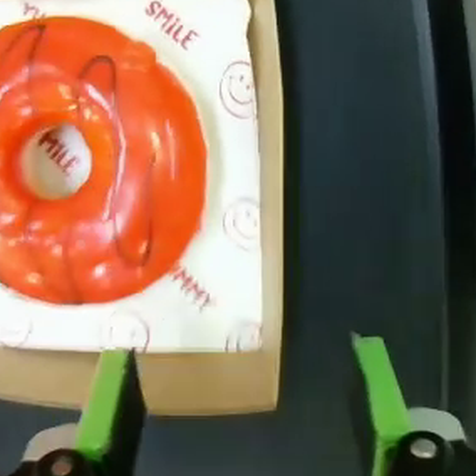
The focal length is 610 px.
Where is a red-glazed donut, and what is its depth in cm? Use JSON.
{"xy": [93, 245], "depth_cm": 18.0}
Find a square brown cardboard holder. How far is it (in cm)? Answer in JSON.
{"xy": [183, 382], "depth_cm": 20.3}
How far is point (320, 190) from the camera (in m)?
0.202
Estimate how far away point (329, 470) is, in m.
0.214
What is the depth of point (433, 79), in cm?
19.0
